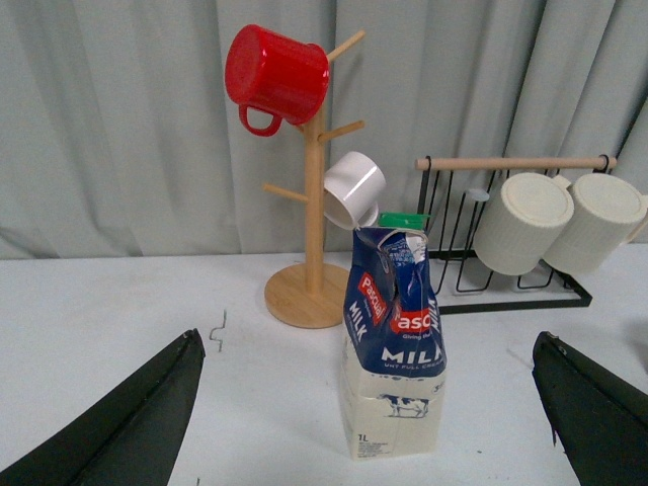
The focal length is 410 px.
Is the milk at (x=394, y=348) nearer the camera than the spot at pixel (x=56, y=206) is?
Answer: Yep
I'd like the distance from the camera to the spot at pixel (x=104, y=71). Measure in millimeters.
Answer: 437 mm
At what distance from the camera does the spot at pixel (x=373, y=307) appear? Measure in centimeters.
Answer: 28.9 cm
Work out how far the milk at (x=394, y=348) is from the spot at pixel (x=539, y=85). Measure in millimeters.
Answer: 408 mm
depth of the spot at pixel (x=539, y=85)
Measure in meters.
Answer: 0.485 m
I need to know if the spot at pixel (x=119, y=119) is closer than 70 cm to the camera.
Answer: Yep
